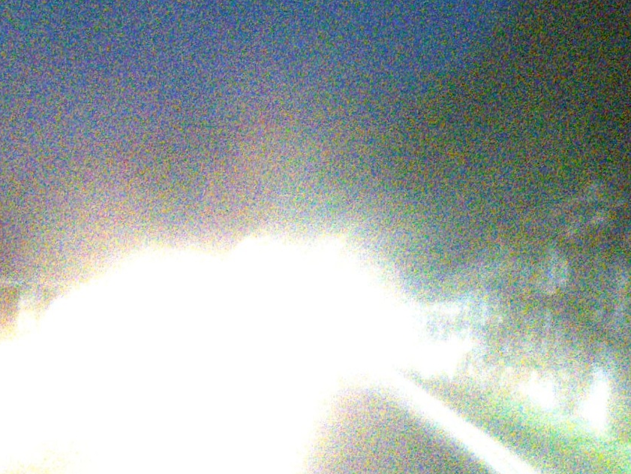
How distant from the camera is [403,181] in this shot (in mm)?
62901

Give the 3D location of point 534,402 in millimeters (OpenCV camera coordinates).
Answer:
(3129, 2243, 17091)

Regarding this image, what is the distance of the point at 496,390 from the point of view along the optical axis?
2051 centimetres

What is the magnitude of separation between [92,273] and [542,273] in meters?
27.1

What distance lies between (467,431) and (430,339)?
1807 centimetres

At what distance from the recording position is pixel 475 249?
28.0 m

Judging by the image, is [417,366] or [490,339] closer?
[490,339]

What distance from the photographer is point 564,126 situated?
1249 inches

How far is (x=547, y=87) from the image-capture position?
2893 cm

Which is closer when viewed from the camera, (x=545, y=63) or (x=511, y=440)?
(x=511, y=440)

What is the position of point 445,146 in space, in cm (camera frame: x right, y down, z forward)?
(534, -353, 4990)

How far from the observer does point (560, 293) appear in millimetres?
17416

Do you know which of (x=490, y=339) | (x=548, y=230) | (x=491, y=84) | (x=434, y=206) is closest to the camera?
(x=548, y=230)

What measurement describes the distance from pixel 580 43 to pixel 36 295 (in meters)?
14.7

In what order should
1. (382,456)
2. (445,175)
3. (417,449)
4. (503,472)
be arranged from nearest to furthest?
(503,472) < (382,456) < (417,449) < (445,175)

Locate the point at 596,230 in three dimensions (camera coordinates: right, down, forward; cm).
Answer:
(376, -8, 1610)

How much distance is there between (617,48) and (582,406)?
13.1 metres

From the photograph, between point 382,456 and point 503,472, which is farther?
point 382,456

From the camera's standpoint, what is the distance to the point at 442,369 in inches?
1075

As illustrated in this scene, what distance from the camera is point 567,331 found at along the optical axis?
53.6 ft

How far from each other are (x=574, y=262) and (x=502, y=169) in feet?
97.1

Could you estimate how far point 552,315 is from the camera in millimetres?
17432

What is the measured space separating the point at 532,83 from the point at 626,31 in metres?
3.76
